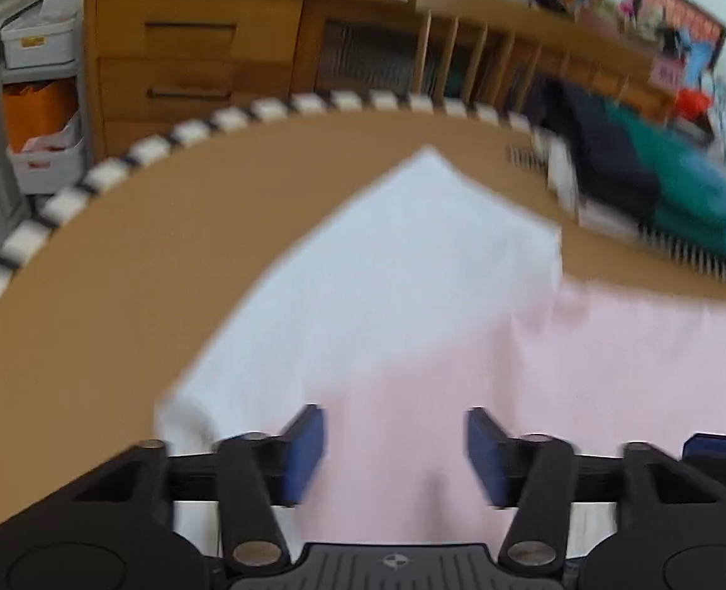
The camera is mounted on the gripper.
- Less than 40 centimetres from the camera: is that where the point seen at (611, 357) is? True or false?
- true
- From where this photo was taken, how far away is the point seen at (190, 54)? Round it.
- 72 centimetres
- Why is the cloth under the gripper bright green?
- It isn't; it's pink and white.
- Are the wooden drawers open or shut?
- The wooden drawers are shut.
- How far does the point at (357, 87) lie from the point of view of this shot? Round it.
- 84 centimetres
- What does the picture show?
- A gripper is over pink and white cloth on a round brown surface with a black-and-white edge, with more fabric, wooden drawers and storage bins beyond.
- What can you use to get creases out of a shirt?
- An iron or a steamer.
- Estimate how far from the lens the round brown table seen at (76, 306) is. Round it.
- 23 centimetres
